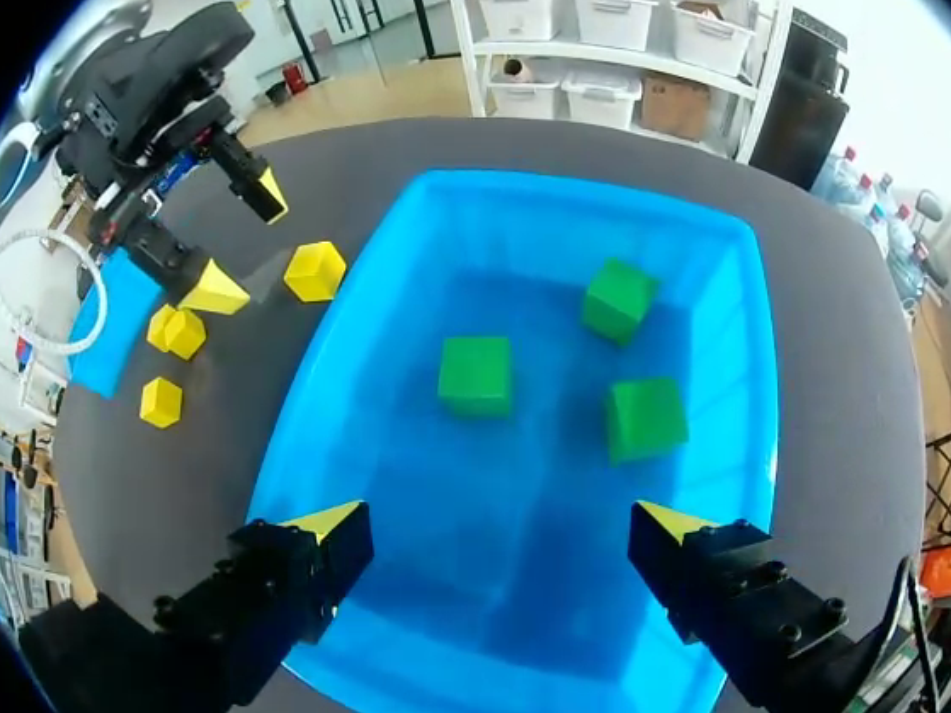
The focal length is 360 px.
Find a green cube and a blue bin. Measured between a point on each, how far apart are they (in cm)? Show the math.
Green cube: pixel (477, 376), depth ≈ 15.2 cm
Blue bin: pixel (499, 635), depth ≈ 13.7 cm
Gap in the image plane ≈ 12.0 cm
Depth gap = 15.2 − 13.7 = 1.5 cm
Distance = √(gap in the image plane² + depth gap²) = √(12.0² + 1.5²) = 12.1 cm
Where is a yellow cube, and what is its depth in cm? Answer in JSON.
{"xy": [315, 273], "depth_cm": 20.1}
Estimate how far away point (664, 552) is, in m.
0.08
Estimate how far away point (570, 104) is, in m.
1.06
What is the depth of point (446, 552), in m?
0.15
